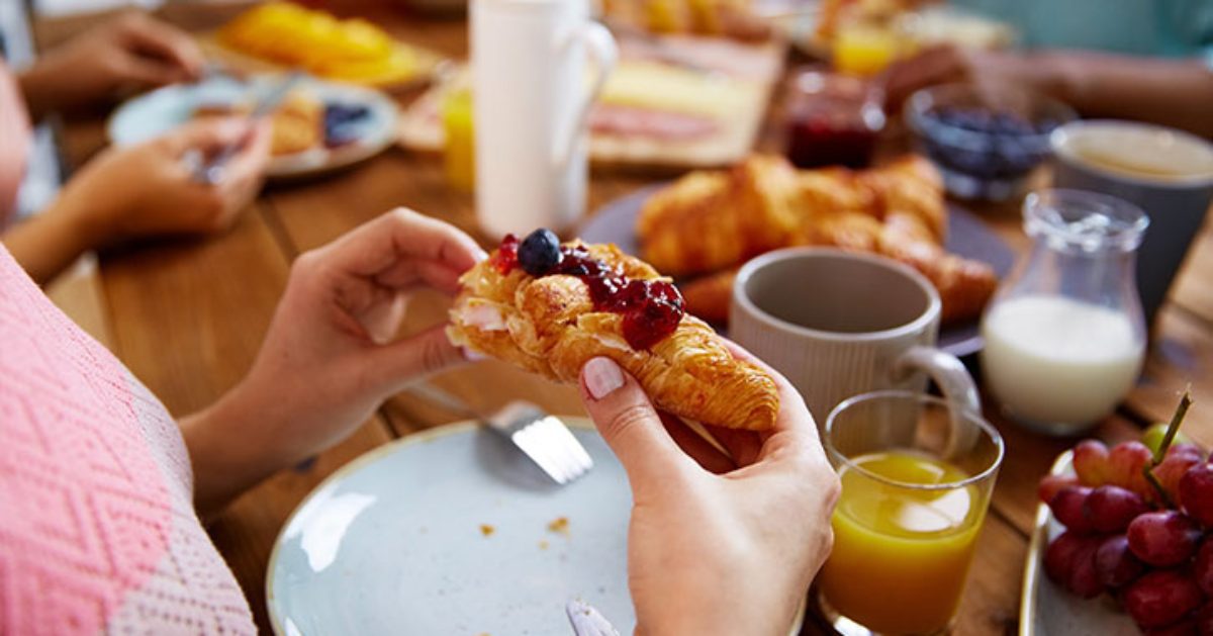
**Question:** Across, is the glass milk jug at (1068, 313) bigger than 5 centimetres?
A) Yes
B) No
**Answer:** A) Yes

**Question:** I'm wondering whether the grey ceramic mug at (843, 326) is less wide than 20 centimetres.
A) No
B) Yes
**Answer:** B) Yes

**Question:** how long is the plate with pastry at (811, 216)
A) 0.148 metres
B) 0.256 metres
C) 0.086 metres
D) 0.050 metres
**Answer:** B) 0.256 metres

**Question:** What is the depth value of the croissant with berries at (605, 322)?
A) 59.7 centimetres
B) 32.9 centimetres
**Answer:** A) 59.7 centimetres

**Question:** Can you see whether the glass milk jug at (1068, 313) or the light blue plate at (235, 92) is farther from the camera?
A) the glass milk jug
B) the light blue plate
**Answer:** B) the light blue plate

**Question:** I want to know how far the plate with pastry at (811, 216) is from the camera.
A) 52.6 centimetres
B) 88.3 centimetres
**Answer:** B) 88.3 centimetres

